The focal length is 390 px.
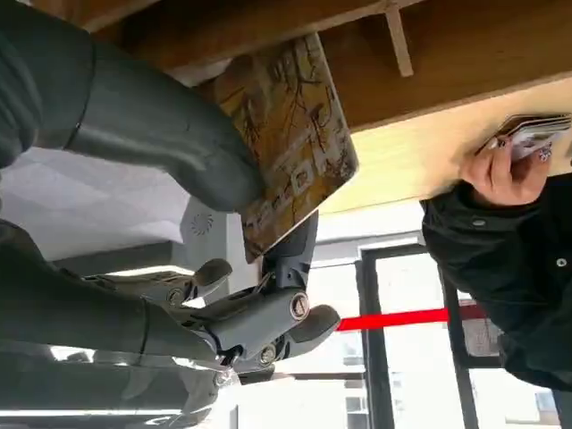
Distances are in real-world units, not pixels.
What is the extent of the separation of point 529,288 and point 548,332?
8.6 centimetres

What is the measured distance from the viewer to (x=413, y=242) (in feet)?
10.92

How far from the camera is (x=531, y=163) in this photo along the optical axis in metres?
0.43

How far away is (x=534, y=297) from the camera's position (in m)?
0.69

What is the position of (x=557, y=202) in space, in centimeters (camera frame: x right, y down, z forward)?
(47.6, -2.1, 69.5)

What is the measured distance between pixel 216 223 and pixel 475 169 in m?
0.97

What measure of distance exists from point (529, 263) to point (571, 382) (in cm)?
23.3

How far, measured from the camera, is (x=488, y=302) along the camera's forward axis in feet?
2.40

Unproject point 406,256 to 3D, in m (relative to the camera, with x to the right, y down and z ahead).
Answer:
(1.037, 0.369, 3.396)

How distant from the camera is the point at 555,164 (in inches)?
19.41

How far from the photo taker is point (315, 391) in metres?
3.37

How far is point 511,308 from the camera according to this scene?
0.71m

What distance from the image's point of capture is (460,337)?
1.02m

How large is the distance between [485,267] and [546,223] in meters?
0.13

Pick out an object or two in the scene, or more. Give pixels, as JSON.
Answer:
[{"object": "patterned card", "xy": [288, 142]}]
